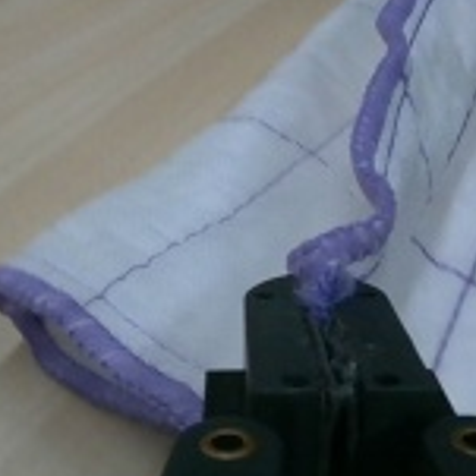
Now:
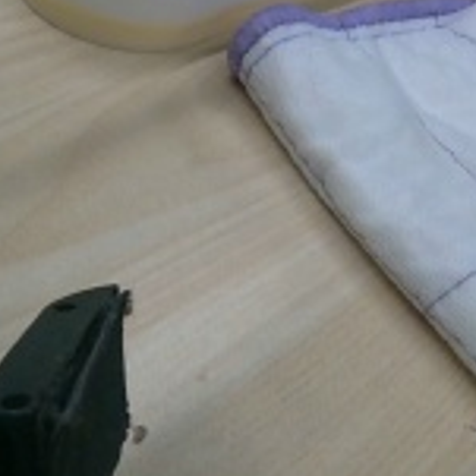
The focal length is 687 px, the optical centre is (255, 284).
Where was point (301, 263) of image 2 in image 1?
out of view
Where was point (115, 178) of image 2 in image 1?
out of view
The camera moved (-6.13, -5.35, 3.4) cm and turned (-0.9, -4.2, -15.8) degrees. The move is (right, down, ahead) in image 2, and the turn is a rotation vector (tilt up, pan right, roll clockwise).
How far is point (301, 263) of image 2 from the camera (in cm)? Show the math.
Match in image 1: out of view, so can't triangulate
Depth by eye ≈ 16.7 cm
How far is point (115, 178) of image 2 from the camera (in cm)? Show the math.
Match in image 1: out of view, so can't triangulate
Depth by eye ≈ 16.6 cm
